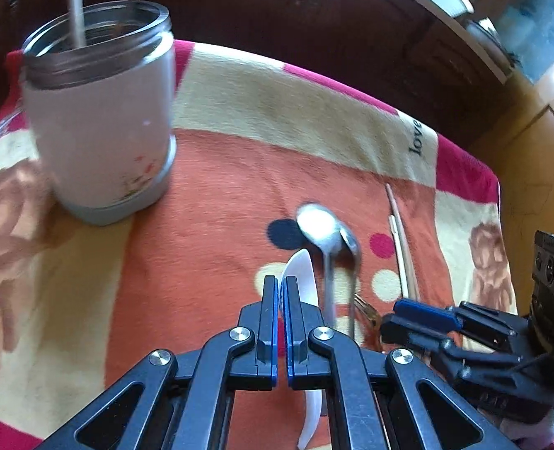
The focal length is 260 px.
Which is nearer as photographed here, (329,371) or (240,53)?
(329,371)

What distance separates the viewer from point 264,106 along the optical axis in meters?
0.231

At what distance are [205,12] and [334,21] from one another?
0.436m

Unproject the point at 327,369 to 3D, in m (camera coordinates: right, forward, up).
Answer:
(0.015, 0.065, -0.042)

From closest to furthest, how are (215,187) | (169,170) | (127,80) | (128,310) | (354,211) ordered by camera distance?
1. (127,80)
2. (128,310)
3. (169,170)
4. (215,187)
5. (354,211)

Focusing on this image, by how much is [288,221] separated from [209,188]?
7.0 centimetres

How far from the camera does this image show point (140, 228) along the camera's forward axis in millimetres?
164

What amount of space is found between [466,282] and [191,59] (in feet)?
1.377

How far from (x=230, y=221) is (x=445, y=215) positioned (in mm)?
299

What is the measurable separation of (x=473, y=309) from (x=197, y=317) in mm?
224

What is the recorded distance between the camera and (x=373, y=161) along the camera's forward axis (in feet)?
0.898

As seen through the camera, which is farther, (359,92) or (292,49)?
(292,49)

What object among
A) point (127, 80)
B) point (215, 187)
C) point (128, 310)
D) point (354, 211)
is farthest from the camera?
point (354, 211)

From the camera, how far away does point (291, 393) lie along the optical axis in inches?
5.88

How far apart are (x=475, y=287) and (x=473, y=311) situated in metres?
0.156

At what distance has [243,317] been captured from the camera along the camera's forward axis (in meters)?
0.090

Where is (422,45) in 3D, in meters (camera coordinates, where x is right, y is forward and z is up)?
(0.532, 0.650, 0.655)

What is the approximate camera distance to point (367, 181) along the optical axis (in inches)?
10.58

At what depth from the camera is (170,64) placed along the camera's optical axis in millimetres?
111

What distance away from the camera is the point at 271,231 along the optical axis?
0.202m

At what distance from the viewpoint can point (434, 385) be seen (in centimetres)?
4.8

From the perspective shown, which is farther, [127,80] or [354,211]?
[354,211]

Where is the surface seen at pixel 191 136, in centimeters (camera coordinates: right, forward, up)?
(-7.7, 21.0, 7.9)
